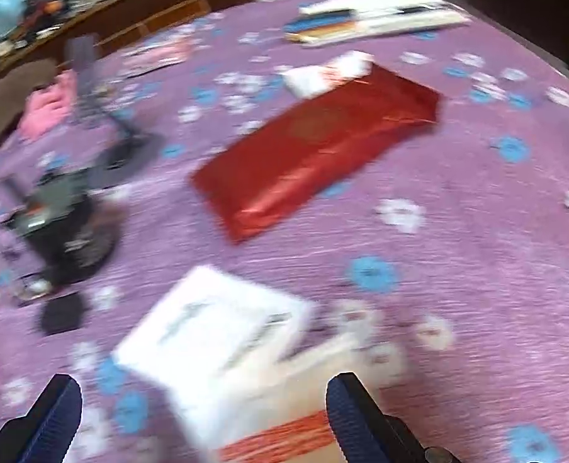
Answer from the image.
please estimate depth for the spot at pixel (169, 287)
Give it in mm. Answer: 215
the depth at the spot at pixel (85, 110), in mm? Answer: 304
So which is further, the spot at pixel (267, 314) or the spot at pixel (317, 16)? Answer: spot at pixel (317, 16)
Report the depth difference of the spot at pixel (442, 254) with respect to the spot at pixel (448, 439). Give it in mm. Answer: 60
Checking: how far is the spot at pixel (479, 209) from my camera right now, in mm? Answer: 199
How much distance lies between the spot at pixel (317, 16) and the spot at pixel (85, 110), point to point, in mm? Answer: 285
I want to know how far the spot at pixel (267, 314) is from the spot at pixel (442, 254). Give it in mm. Answer: 94
